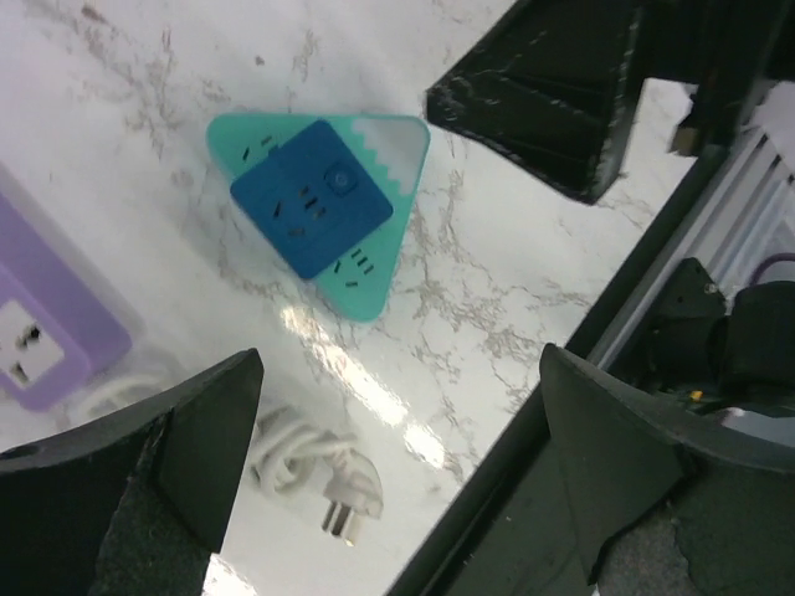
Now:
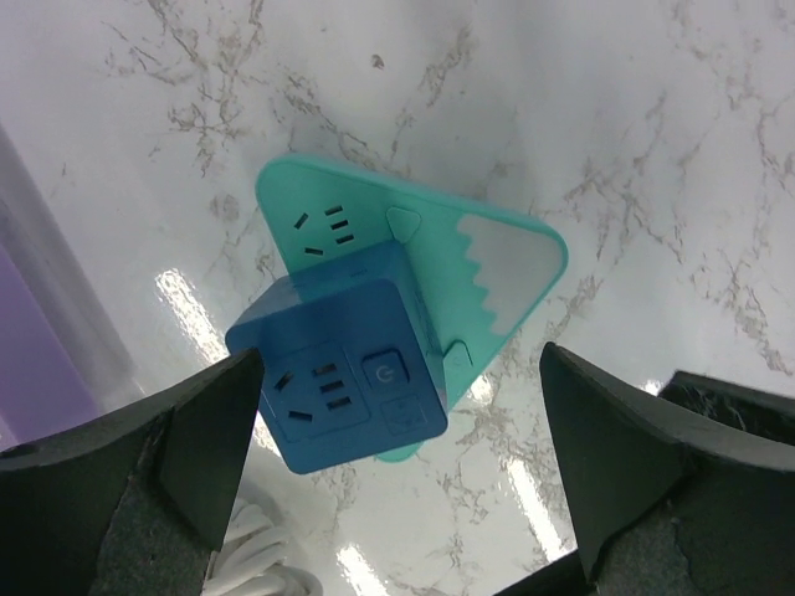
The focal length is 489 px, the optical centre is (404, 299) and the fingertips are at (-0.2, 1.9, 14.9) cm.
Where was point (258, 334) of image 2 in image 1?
[252, 179]
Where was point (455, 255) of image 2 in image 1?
[357, 148]
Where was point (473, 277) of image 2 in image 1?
[375, 159]
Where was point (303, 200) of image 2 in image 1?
[243, 138]
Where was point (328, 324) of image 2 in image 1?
[294, 163]
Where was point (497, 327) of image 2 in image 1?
[403, 189]
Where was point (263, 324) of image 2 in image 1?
[252, 172]
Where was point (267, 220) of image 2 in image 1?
[221, 161]
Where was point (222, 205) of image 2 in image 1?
[180, 176]
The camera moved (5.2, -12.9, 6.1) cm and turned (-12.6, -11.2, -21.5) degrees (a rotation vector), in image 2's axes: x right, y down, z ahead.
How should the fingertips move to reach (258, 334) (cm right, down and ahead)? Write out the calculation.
In image 1: (252, 179)
Lens distortion: small
Corrected for the turn = (252, 179) rotated by (12.6, 11.2, 21.5) degrees = (419, 31)
Parallax in y = 31 − 334 = -303 px
Pixels from centre = 31 − 299 = -268 px
Depth = (focal length × move down − pixels from centre × move ahead) / parallax = (489 × (-12.9) − (-268) × 6.1) / (-303) = (-6308.1 − (-1634.8)) / (-303) = -4673.3 / (-303) = 15.4 cm
Right of the camera = (x − centre x) × depth / focal length = (258 − 404) × 15.4 / 489 = -4.6 cm
Down from the camera = (y − centre y) × depth / focal length = (334 − 299) × 15.4 / 489 = 1.1 cm
Offset = (right, down, depth) − fingertips = (-4.6, 1.1, 15.4) − (-0.2, 1.9, 14.9) = (-4.4, -0.8, 0.5) cm
Between the fingers? maybe
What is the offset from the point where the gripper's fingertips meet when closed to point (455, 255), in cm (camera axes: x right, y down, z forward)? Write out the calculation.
In image 1: (357, 148)
Lens distortion: small
Corrected for the turn = (357, 148) rotated by (12.6, 11.2, 21.5) degrees = (538, 30)
Parallax in y = 30 − 255 = -225 px
Pixels from centre = 30 − 299 = -269 px
Depth = (focal length × move down − pixels from centre × move ahead) / parallax = (489 × (-12.9) − (-269) × 6.1) / (-225) = (-6308.1 − (-1640.9)) / (-225) = -4667.2 / (-225) = 20.7 cm
Right of the camera = (x − centre x) × depth / focal length = (455 − 404) × 20.7 / 489 = 2.2 cm
Down from the camera = (y − centre y) × depth / focal length = (255 − 299) × 20.7 / 489 = -1.9 cm
Offset = (right, down, depth) − fingertips = (2.2, -1.9, 20.7) − (-0.2, 1.9, 14.9) = (2.4, -3.8, 5.8) cm
Between the fingers? no
